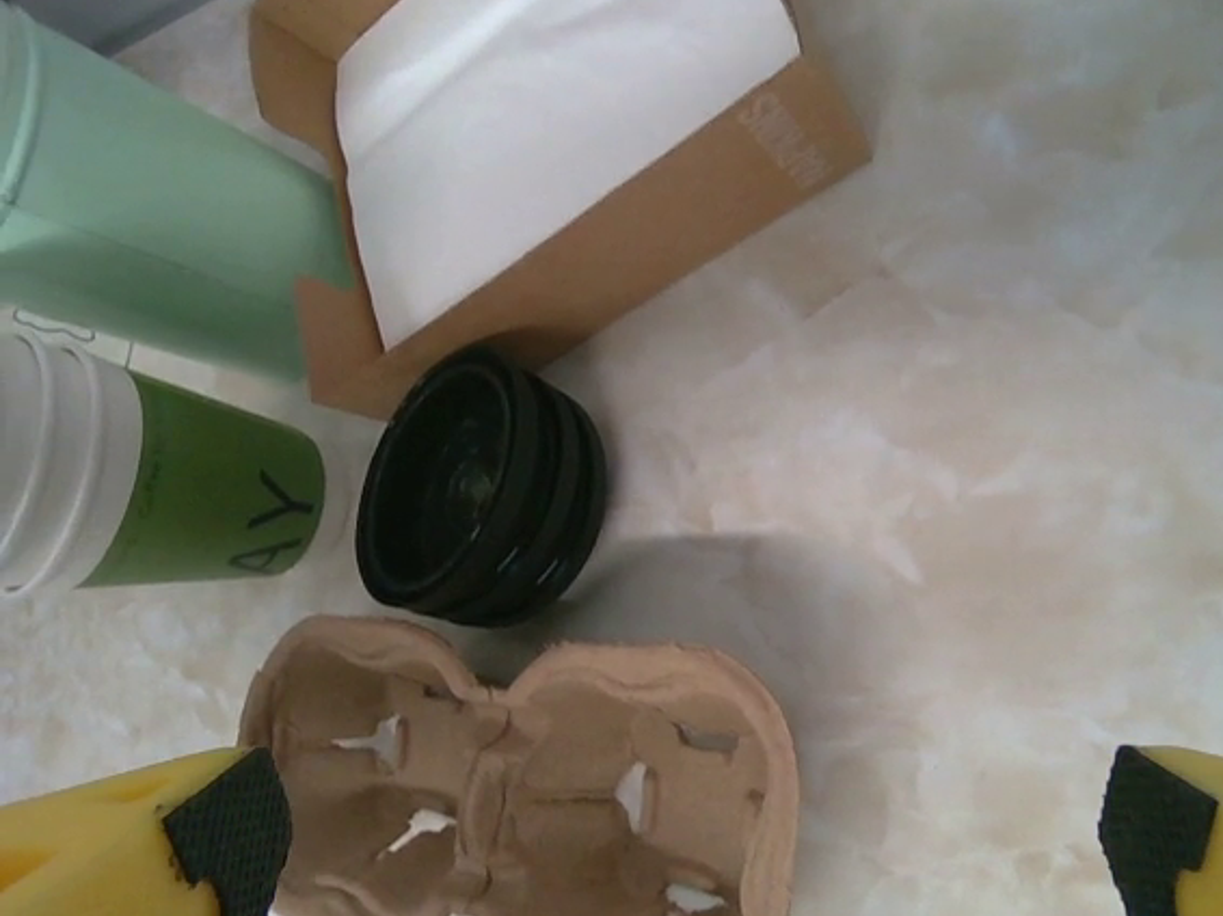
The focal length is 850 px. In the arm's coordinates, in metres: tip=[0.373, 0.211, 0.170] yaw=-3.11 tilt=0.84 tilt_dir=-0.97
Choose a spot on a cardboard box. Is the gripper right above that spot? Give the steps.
Cardboard box: pixel (789, 137)
Spot straight below the gripper: (1001, 717)
Error right in the image ≈ -0.038 m
Error up in the image ≈ 0.166 m
Image right, in the arm's axes = (cos(yaw), sin(yaw)) = (cos(-3.11), sin(-3.11)) = (-1.000, -0.032)
Image up, in the arm's axes = (-sin(yaw), cos(yaw)) = (0.032, -1.000)
Move = error right × image right + error up × image up = -0.038 × (-1.000, -0.032) + 0.166 × (0.032, -1.000) = (0.043, -0.165) m
Goal = tip + move = (0.373, 0.211) + (0.043, -0.165) = (0.416, 0.046) m
Distance to move = √(0.043² + (-0.165)²) = 0.171 m
Lined up (within 0.02 m)? 0.171 ≥ 0.02, so no
